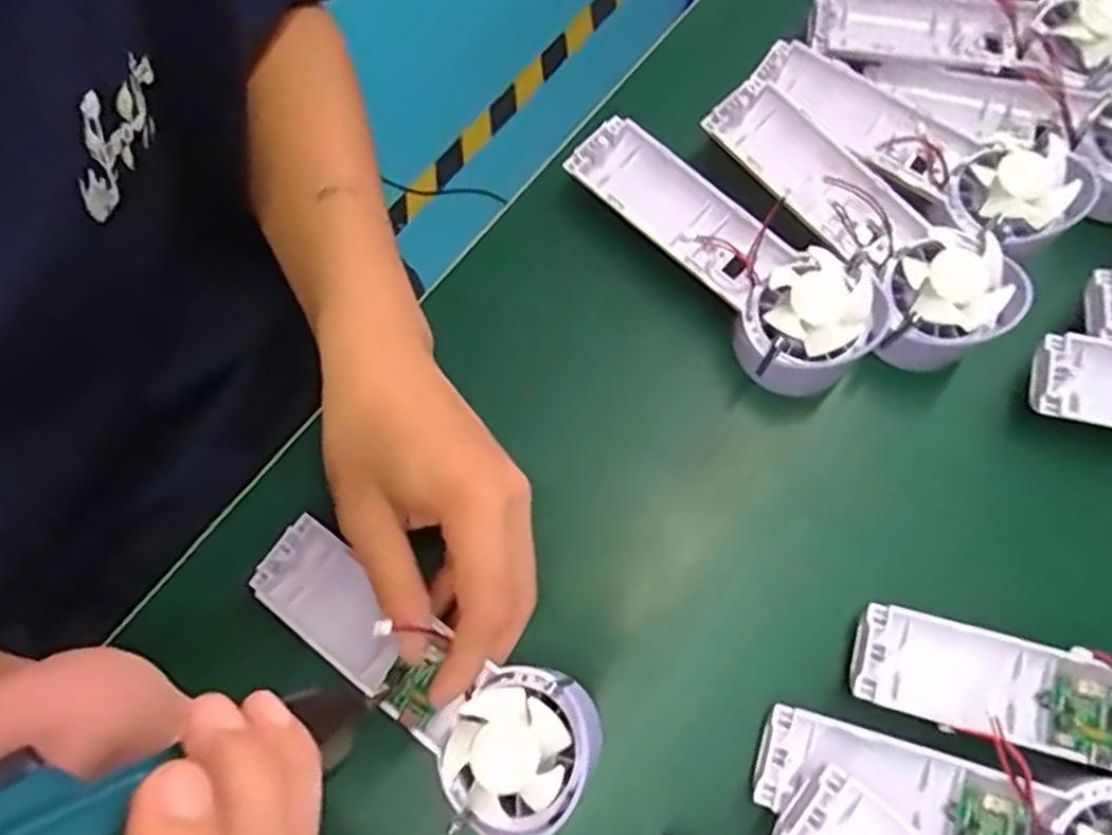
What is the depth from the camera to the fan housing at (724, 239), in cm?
35.3
